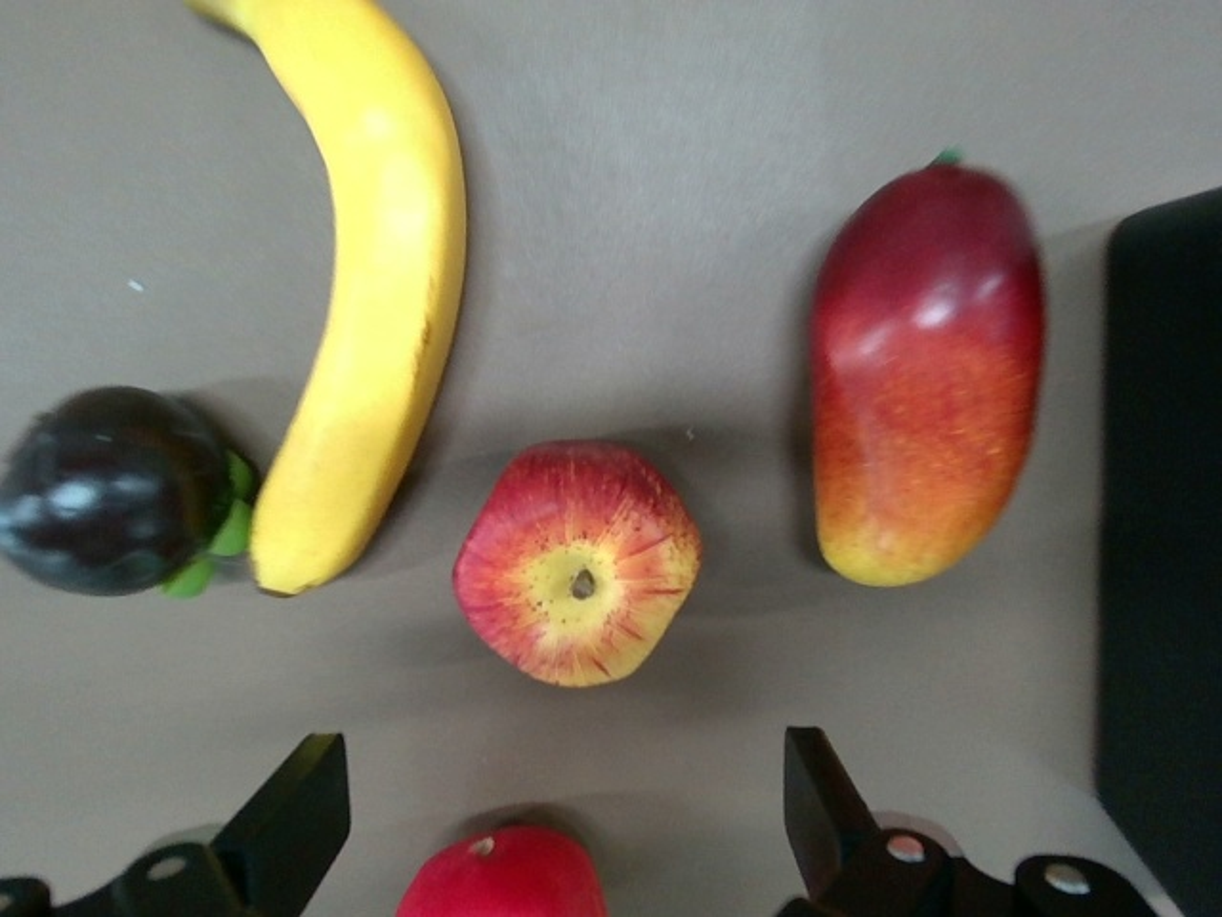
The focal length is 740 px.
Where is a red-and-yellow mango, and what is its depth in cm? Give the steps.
Pixel: (927, 373)
Edge pixels: (927, 165), (927, 577)
Span in the image = 577 − 165 = 412 px
True span ≈ 11.5 cm
Distance from the camera = focal length × true span ÷ span in the image = 740 × 11.5 ÷ 412 = 20.7 cm
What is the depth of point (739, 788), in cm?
27.8
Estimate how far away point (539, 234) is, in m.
0.234
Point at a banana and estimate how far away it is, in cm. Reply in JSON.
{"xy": [363, 285], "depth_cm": 20.2}
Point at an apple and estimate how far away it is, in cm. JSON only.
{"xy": [575, 589], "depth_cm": 19.9}
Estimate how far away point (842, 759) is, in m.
0.275
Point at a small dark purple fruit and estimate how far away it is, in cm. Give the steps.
Pixel: (115, 490)
Edge pixels: (127, 388), (127, 595)
Span in the image = 595 − 388 = 207 px
True span ≈ 6.1 cm
Distance from the camera = focal length × true span ÷ span in the image = 740 × 6.1 ÷ 207 = 21.8 cm
